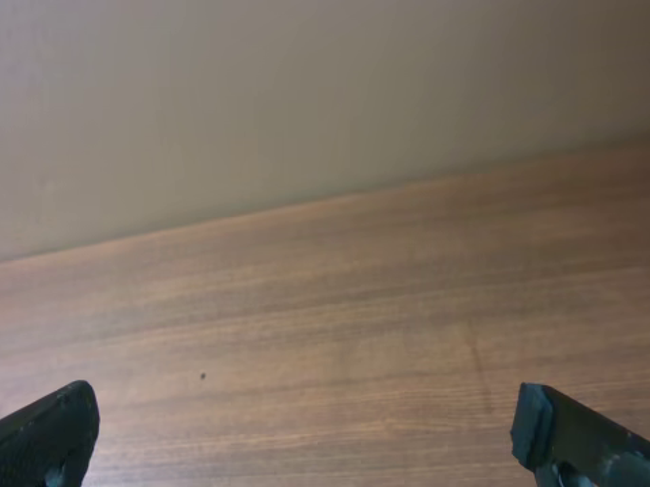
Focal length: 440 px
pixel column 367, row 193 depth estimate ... 62.4 cm
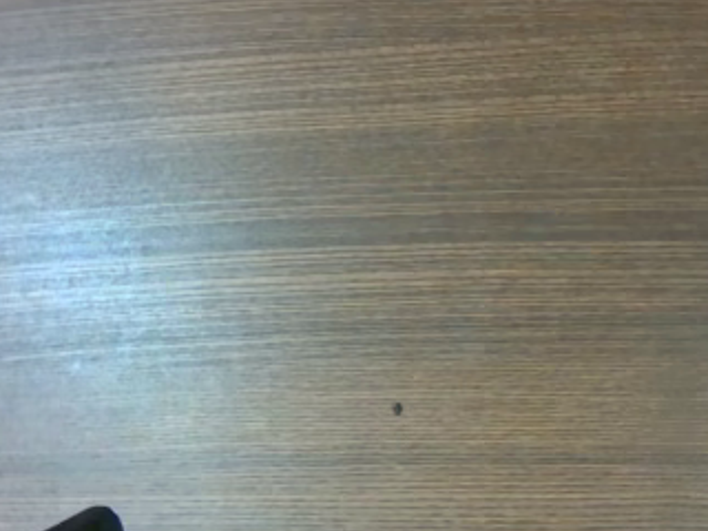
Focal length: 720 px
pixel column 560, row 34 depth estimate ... 32.0 cm
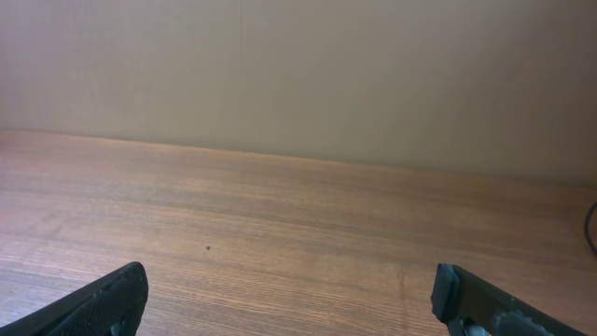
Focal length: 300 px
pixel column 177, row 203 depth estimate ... 47.1 cm
